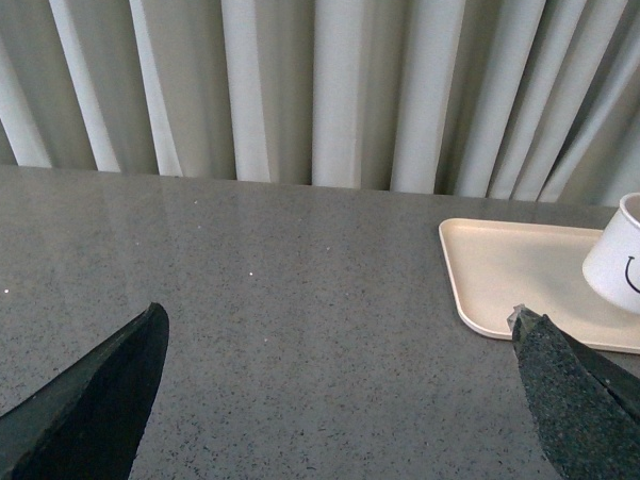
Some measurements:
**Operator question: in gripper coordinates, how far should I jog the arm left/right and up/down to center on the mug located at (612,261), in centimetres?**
The gripper should go 27.8 centimetres to the right and 14.6 centimetres down.

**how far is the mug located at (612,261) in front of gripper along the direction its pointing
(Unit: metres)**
Approximately 0.240 metres.

